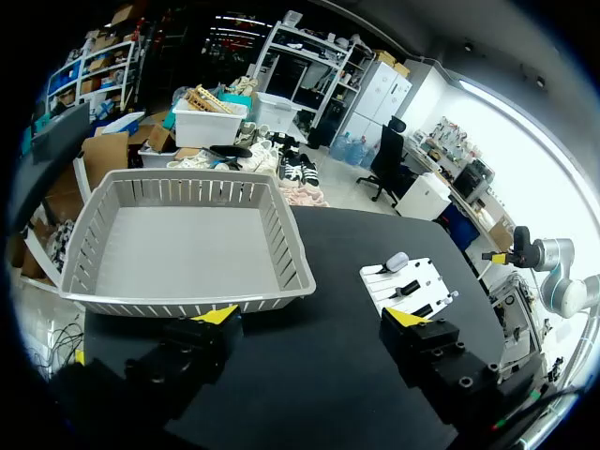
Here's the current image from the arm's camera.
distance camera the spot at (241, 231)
0.344 meters, roughly.
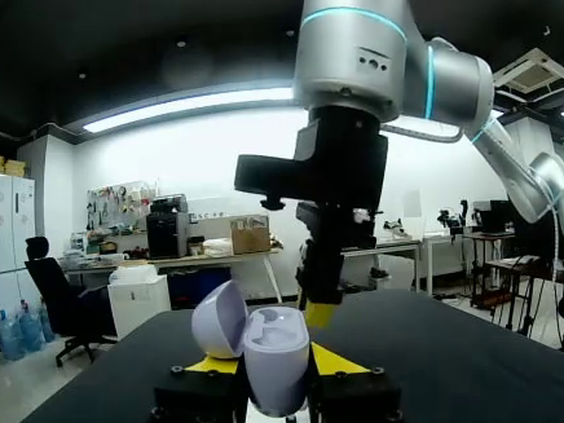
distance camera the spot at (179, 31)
2.456 meters, roughly.
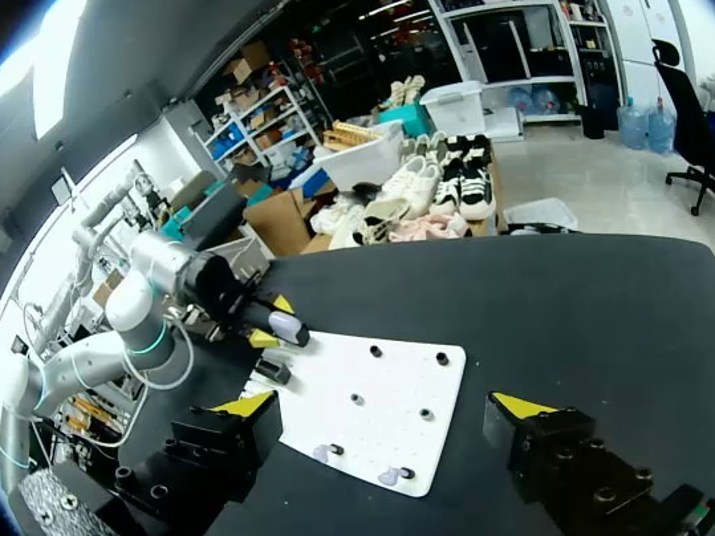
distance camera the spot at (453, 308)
0.318 meters, roughly.
